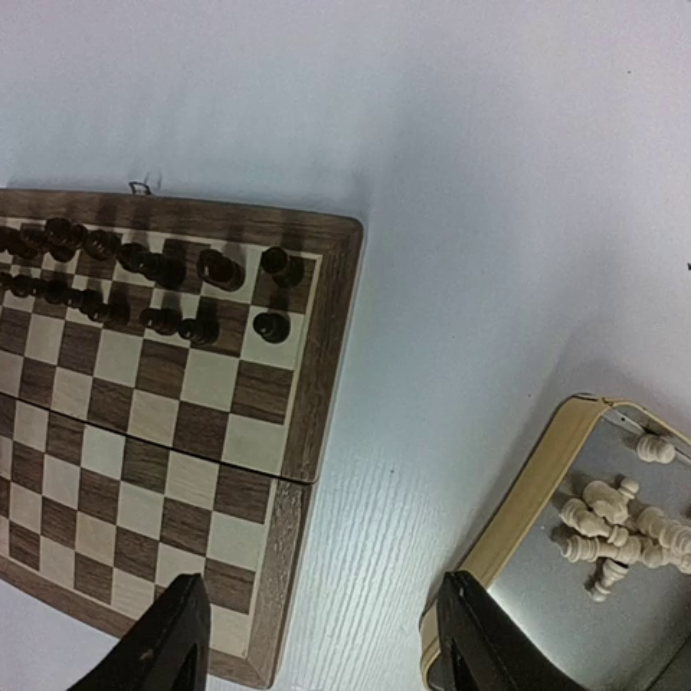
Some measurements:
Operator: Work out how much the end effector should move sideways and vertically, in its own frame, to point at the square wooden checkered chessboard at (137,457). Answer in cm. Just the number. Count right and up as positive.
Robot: [-10.8, -9.1]
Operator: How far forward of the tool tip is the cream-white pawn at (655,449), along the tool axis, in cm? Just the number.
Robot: 11.6
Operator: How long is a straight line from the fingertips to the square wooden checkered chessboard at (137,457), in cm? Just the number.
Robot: 21.0
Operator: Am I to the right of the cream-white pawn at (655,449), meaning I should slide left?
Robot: no
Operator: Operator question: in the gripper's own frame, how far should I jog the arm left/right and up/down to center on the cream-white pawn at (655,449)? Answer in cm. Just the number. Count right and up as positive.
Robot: [18.4, -6.5]
